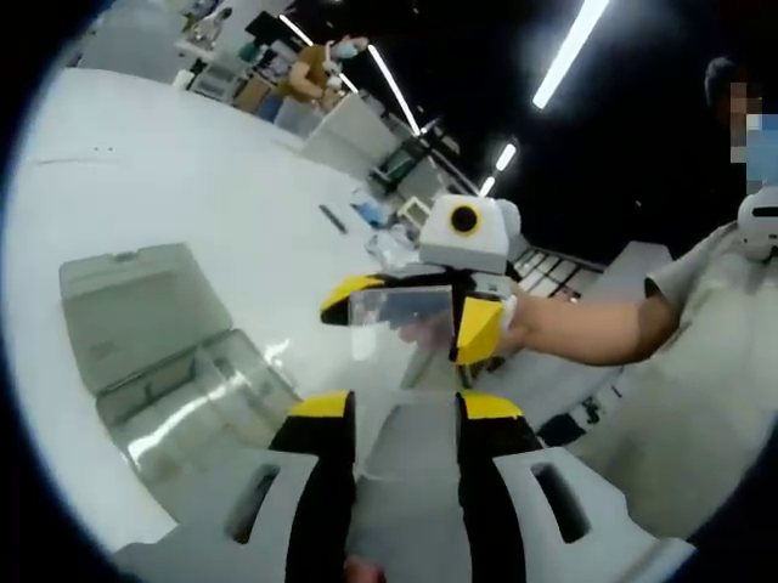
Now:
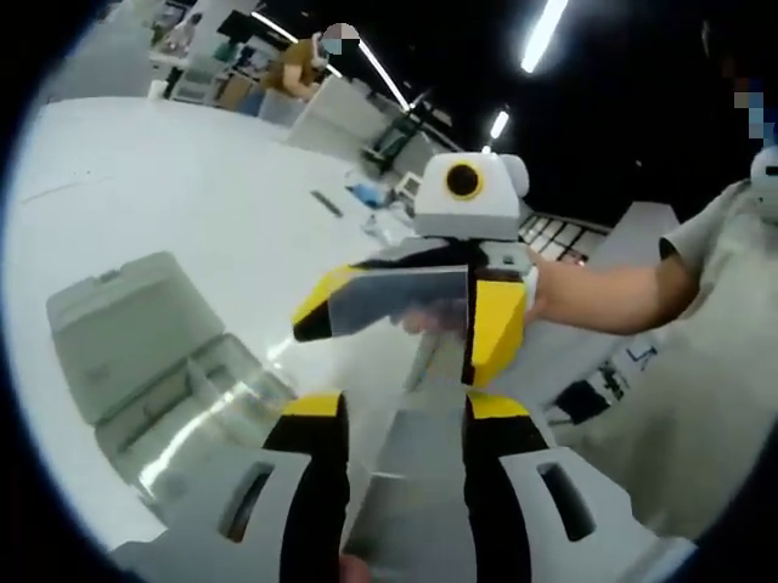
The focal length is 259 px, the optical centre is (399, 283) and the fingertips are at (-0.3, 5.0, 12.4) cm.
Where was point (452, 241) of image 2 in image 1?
[449, 268]
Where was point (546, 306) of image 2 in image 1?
[527, 334]
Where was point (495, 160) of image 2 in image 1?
[493, 205]
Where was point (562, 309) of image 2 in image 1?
[542, 337]
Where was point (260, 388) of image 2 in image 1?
[260, 382]
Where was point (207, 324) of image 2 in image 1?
[216, 318]
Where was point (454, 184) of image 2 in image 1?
[456, 221]
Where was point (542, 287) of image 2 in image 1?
[522, 315]
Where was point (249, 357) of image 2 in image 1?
[254, 353]
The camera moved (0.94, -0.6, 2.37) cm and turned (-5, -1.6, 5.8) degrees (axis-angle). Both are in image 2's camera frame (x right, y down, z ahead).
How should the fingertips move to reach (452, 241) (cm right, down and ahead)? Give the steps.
Match in image 1: (449, 268)
Lens distortion: small
Corrected for the turn = (449, 268) rotated by (5, 1.6, -5.8) degrees = (454, 240)
Parallax in x = 454 - 452 = 2 px, too small to triangulate
Depth: about 18.7 cm
Right of the camera = (x - centre x) * depth / focal length = (452 - 399) * 18.7 / 259 = 3.8 cm
Down from the camera = (y - centre y) * depth / focal length = (241 - 283) * 18.7 / 259 = -3.0 cm
From the fingertips = (right, down, depth) - fingertips = (3.8, -3.0, 18.7) - (-0.3, 5.0, 12.4) = (4.1, -8.0, 6.3) cm
Would closing now pinch that exact spot? no
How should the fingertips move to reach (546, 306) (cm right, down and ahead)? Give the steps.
Match in image 1: (527, 334)
Lens distortion: too large to triangulate
Depth: about 23.0 cm
Right of the camera: about 14.7 cm
Down from the camera: about 2.4 cm
From the fingertips = (right, down, depth) - fingertips = (14.7, 2.4, 23.0) - (-0.3, 5.0, 12.4) = (15.0, -2.6, 10.6) cm
Would closing now pinch that exact spot? no
